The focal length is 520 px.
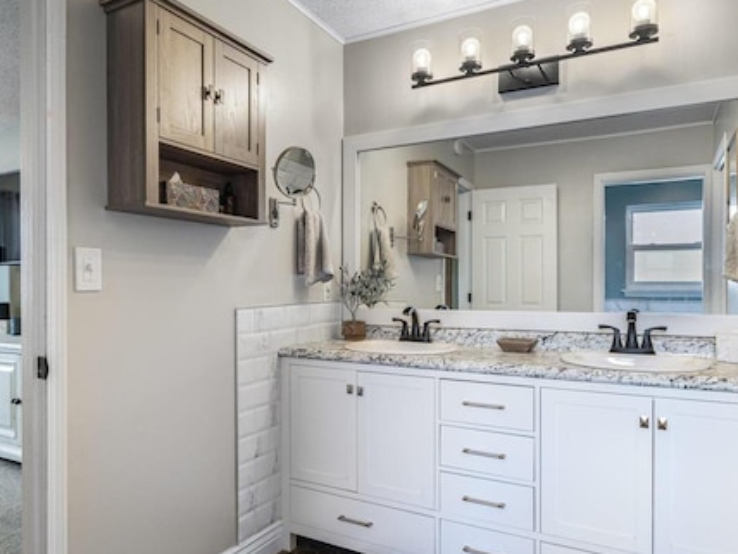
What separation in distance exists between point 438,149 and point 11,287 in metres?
3.83

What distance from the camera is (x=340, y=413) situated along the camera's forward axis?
219 cm

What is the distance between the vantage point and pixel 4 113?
3945 mm

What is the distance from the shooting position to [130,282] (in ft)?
5.42

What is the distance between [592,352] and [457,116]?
1.27 m

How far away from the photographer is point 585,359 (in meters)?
2.07

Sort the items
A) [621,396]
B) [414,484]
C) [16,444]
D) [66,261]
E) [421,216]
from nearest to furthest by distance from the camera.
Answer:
1. [66,261]
2. [621,396]
3. [414,484]
4. [421,216]
5. [16,444]

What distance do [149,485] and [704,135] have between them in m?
2.50

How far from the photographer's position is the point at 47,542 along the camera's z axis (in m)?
1.38

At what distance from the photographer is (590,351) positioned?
2268 mm

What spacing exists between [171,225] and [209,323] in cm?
41

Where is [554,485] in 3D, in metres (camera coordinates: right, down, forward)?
(0.64, 0.73, 1.81)

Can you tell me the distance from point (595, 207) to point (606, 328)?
0.53 metres

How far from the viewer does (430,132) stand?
2.65 metres

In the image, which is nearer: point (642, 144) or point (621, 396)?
point (621, 396)

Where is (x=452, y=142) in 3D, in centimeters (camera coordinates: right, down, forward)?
(41, -66, 262)

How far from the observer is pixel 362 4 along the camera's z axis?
253 centimetres

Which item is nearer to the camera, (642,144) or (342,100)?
(642,144)

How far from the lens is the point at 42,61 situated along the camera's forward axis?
1.42 m

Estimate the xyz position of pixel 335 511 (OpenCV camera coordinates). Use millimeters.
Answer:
(-148, 1014, 2190)

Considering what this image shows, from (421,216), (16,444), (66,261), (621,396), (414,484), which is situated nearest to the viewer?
(66,261)

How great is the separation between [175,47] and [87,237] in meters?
0.63
